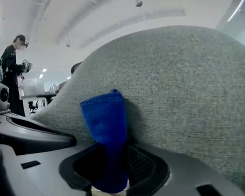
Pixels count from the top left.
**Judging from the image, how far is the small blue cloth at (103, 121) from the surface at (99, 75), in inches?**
2.8 inches

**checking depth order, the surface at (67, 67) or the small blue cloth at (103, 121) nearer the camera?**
the small blue cloth at (103, 121)

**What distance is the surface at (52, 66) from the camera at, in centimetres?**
366.8 centimetres

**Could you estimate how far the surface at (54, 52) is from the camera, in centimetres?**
295.8 centimetres

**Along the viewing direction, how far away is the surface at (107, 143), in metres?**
0.085 metres

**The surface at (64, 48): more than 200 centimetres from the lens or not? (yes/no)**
yes

